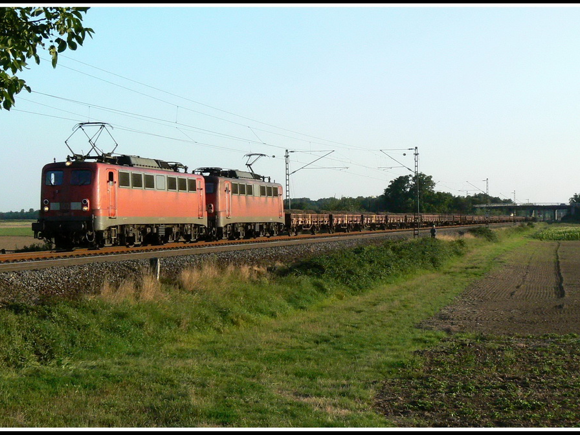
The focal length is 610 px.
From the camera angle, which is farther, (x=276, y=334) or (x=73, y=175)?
(x=73, y=175)

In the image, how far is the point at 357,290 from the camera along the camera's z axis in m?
20.2

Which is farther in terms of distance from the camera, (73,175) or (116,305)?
(73,175)

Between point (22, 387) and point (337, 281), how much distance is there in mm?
13023

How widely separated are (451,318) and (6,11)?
12260 millimetres

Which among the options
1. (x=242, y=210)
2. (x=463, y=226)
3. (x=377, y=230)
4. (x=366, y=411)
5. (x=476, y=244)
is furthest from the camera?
(x=463, y=226)

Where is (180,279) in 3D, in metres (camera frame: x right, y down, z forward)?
(-2.81, 1.59, 15.64)

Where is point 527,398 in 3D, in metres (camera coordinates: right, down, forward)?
(3.23, 2.47, 8.37)

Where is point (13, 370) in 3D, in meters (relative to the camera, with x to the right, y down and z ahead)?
(-4.13, 2.29, 9.04)

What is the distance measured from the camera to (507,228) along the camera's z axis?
7566cm

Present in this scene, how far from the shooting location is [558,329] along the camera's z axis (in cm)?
1402

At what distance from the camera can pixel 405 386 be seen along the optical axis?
928 centimetres

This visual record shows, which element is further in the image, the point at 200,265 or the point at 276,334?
the point at 200,265

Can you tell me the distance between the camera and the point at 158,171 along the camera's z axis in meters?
25.4

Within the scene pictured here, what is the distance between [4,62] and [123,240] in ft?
51.7

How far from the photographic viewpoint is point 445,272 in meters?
28.0

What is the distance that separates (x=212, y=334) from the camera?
43.1ft

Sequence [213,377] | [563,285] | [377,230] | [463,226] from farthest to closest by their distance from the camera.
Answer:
[463,226] > [377,230] > [563,285] > [213,377]

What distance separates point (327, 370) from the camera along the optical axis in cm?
1034

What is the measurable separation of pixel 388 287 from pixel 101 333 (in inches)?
500

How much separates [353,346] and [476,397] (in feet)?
13.2

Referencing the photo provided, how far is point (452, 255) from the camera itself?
1355 inches

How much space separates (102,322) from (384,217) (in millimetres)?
50795
